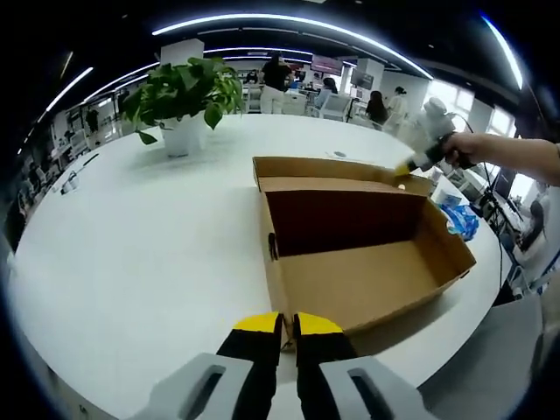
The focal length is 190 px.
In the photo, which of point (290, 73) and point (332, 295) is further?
point (290, 73)

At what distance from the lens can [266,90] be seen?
208.8 cm

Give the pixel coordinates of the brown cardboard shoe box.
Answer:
[367,280]

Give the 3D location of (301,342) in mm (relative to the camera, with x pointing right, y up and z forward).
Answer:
(6, -54, 75)

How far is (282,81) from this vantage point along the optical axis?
200.8 cm

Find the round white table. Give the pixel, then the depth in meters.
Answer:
[130, 254], 0.213 meters

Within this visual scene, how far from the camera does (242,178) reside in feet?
1.256

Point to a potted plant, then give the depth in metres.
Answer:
(183, 93), 0.282 metres

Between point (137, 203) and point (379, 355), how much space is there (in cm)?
49.4

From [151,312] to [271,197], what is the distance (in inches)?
8.16

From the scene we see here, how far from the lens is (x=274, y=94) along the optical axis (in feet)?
6.947

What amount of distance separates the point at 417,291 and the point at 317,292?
156 millimetres

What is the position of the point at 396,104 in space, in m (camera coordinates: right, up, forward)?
(1.904, 2.171, 2.288)

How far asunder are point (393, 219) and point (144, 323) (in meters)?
0.379

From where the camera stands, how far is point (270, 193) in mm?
191

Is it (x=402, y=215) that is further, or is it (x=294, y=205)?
(x=402, y=215)

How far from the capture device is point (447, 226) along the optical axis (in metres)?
0.213

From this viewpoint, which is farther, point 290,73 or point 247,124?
point 290,73

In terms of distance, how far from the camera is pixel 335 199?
0.704 ft

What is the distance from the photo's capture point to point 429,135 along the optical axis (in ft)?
0.761
